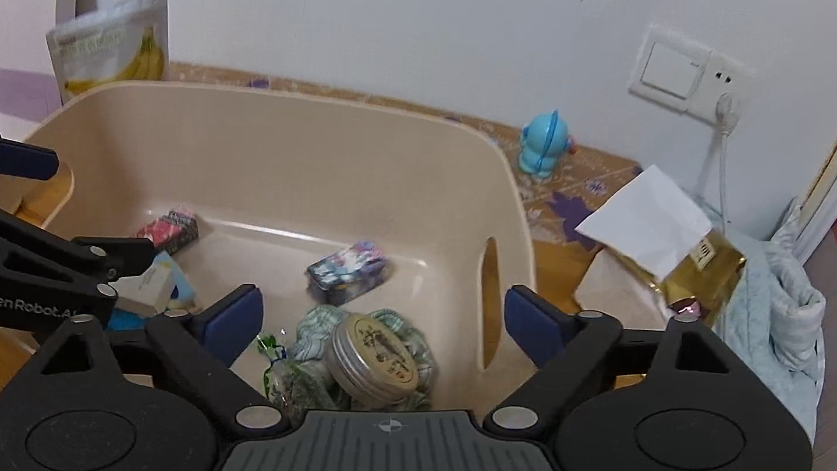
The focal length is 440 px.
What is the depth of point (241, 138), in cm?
28.8
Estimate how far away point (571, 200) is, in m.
0.419
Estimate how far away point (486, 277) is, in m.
0.248
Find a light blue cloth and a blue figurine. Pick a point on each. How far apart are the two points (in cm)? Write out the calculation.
Light blue cloth: at (750, 326), depth ≈ 32.1 cm
Blue figurine: at (543, 140), depth ≈ 41.6 cm
Gap across the image ≈ 29.3 cm
Depth gap = 41.6 - 32.1 = 9.5 cm
Straight-line distance = √(gap across the image² + depth gap²) = √(29.3² + 9.5²) = 30.8 cm
